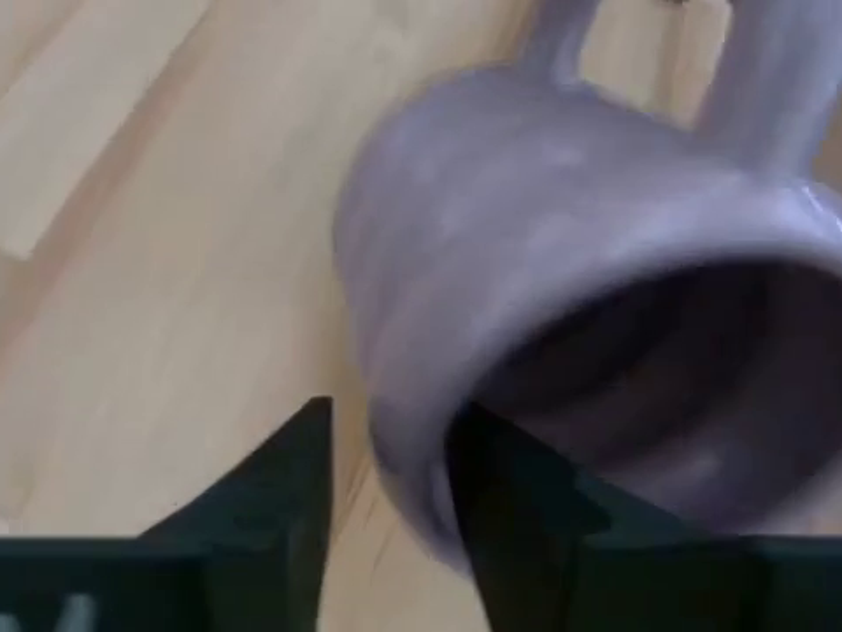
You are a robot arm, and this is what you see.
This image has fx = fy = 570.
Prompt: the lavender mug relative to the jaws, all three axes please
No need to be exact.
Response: 2 centimeters to the right / 3 centimeters up / 2 centimeters back

